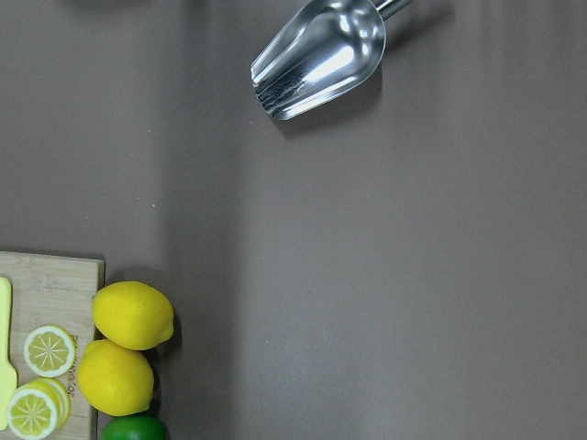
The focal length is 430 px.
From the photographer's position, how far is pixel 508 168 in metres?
0.450

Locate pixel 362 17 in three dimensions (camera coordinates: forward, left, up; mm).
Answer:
(411, -65, 195)

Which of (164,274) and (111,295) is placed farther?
(164,274)

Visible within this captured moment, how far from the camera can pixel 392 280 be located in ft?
1.520

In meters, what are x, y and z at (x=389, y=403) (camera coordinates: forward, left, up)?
(0.467, -0.103, -0.201)

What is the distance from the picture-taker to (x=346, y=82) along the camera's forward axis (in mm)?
432

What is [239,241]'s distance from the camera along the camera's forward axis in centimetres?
47.8

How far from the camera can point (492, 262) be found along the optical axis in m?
0.454

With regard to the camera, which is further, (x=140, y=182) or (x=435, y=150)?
(x=140, y=182)

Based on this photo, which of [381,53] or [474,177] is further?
[474,177]

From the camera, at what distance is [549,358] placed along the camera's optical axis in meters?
0.451

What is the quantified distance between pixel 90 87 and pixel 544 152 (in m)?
0.505

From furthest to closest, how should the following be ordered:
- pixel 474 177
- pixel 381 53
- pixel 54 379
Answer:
pixel 54 379
pixel 474 177
pixel 381 53

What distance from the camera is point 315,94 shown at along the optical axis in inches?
17.32

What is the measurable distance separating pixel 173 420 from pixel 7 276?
0.828 ft

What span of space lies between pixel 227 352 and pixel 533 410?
0.337m

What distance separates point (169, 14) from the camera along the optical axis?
48.0 centimetres

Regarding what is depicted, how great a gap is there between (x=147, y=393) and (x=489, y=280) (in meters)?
0.384

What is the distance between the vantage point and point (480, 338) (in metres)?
0.456

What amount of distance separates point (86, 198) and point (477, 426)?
1.653 feet

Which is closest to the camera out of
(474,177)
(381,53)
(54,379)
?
(381,53)

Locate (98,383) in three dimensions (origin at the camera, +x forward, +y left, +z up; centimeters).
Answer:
(43.4, 20.1, -16.6)

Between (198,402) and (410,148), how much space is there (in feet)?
1.215
